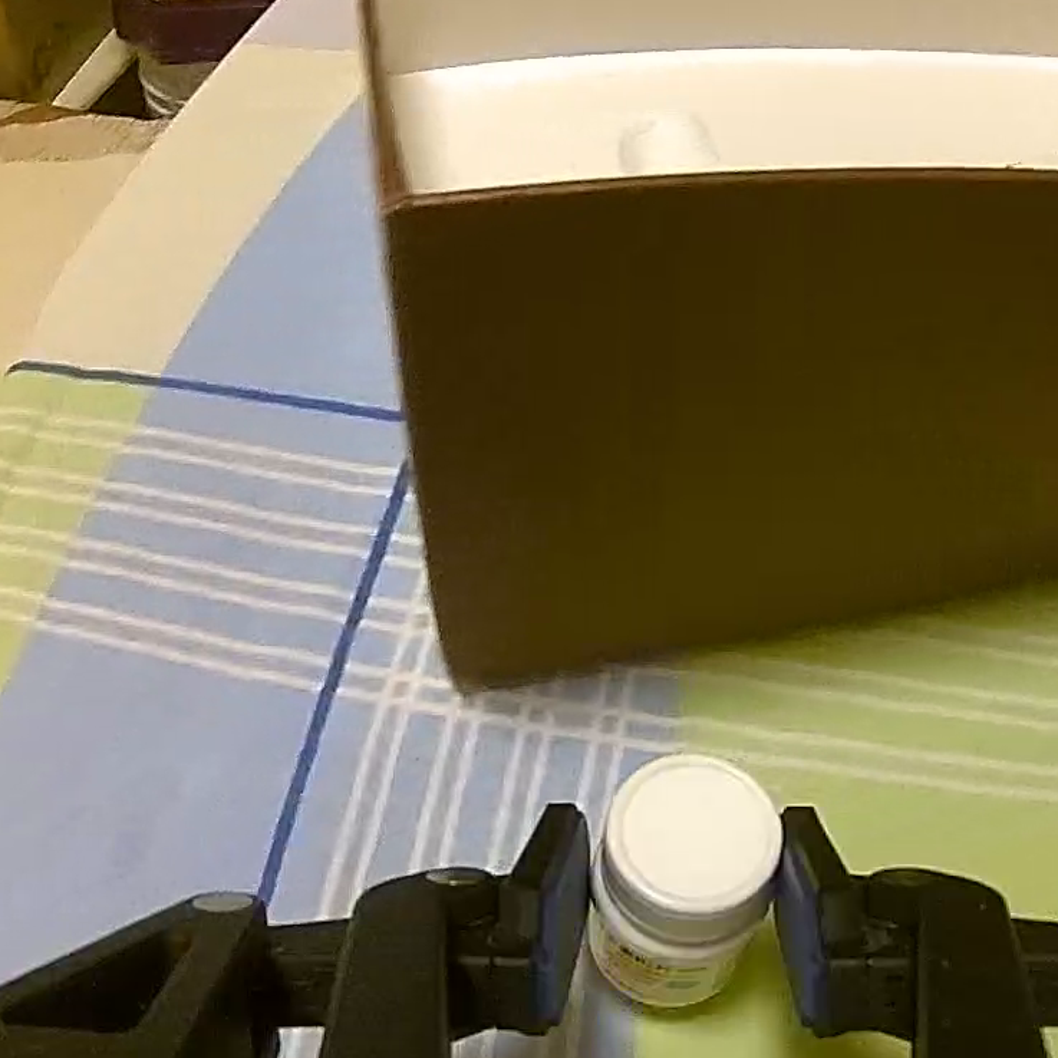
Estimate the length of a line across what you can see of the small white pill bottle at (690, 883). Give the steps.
Real size ≈ 2.3 cm
Edges: (592, 862), (768, 901)
Size in the image = √((768 - 592)² + (901 - 862)²) = 180 px
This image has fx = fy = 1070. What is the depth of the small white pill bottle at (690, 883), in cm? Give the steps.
Depth = focal length × real size / size in the image = 1070 × 2.3 / 180 = 13.7 cm
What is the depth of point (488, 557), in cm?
17.9
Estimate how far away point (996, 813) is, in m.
0.214
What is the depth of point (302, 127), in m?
0.324
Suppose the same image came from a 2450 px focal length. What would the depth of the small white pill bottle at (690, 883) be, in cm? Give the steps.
Depth = focal length × real size / size in the image = 2450 × 2.3 / 180 = 31.3 cm
